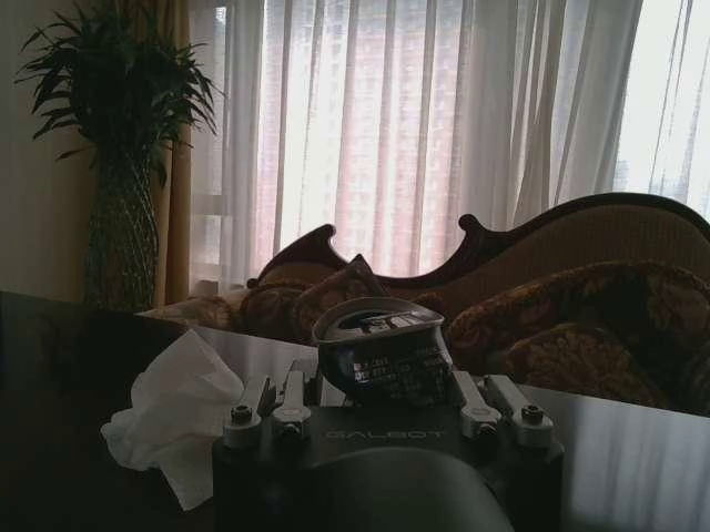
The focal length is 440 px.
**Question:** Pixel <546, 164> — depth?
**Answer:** 1972 mm

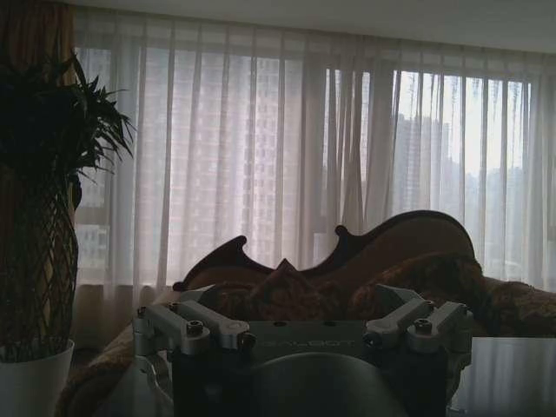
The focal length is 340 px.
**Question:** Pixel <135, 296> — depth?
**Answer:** 2328 mm

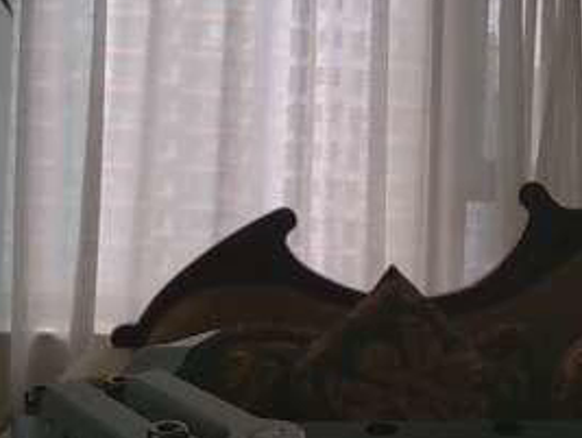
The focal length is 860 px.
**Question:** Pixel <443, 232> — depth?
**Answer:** 2427 mm

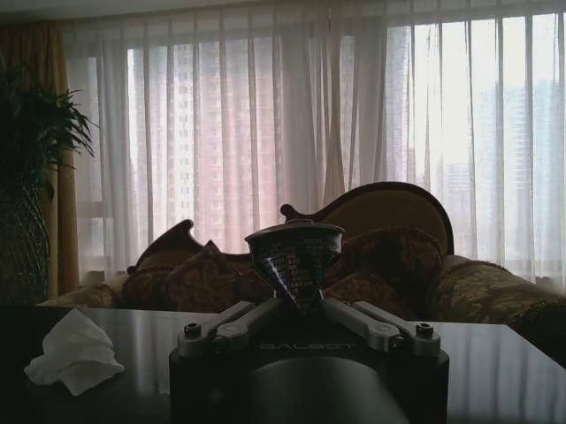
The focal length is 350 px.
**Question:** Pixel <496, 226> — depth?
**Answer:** 2152 mm

